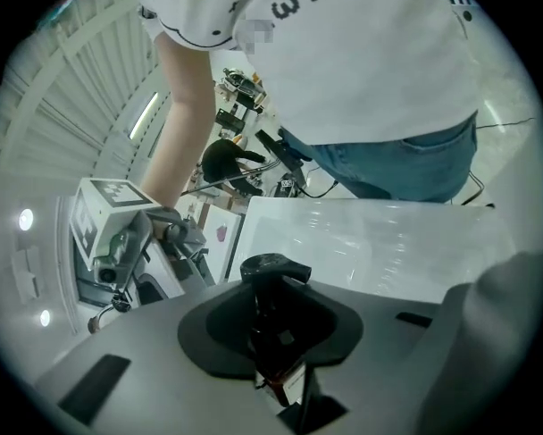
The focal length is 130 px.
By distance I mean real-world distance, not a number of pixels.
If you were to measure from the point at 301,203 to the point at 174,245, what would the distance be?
317 millimetres

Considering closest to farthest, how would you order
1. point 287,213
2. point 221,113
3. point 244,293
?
point 244,293
point 287,213
point 221,113

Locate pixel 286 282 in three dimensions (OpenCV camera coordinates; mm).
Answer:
(10, 45, 87)

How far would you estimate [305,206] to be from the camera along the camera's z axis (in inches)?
13.95

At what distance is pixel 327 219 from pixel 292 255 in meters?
0.13

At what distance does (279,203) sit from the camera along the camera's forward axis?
0.44 metres

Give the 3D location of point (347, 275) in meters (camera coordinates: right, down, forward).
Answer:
(0.148, 0.113, 0.231)

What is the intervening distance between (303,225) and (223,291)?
0.982 ft

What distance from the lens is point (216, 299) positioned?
0.206 feet

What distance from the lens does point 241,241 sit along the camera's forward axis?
562 mm

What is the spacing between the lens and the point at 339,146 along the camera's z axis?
14.0cm

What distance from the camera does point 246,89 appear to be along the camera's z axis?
2.67 m

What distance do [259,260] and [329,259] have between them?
8.74 inches

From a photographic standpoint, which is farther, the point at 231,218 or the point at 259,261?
the point at 231,218

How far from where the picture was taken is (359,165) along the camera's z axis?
0.15 m

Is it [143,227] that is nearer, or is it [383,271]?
[143,227]

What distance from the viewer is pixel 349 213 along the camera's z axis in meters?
0.26

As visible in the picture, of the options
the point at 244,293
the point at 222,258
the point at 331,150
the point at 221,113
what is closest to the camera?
the point at 244,293

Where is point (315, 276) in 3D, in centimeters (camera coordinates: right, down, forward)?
(10.1, 13.4, 28.5)

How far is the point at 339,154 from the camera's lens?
150mm

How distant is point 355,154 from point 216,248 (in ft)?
2.89

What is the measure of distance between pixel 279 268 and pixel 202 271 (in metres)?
3.16
